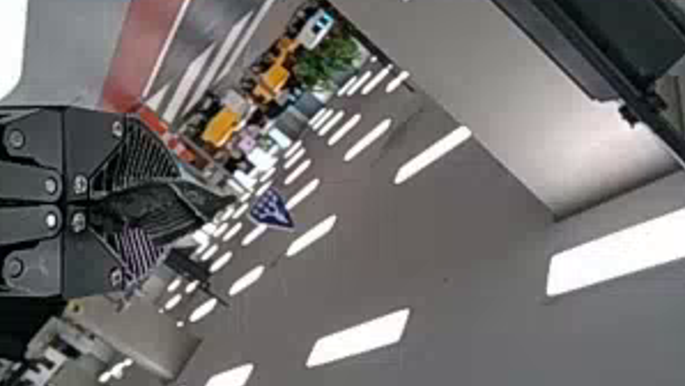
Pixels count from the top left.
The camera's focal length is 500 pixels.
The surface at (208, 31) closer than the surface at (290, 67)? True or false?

true

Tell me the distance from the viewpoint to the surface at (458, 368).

roughly 2.57m

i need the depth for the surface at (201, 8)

roughly 4.45m

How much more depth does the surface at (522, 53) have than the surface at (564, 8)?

roughly 0.88m

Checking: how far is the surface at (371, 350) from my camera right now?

roughly 3.36m

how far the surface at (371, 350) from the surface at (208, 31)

roughly 3.73m

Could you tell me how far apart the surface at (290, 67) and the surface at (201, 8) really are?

roughly 5.62m

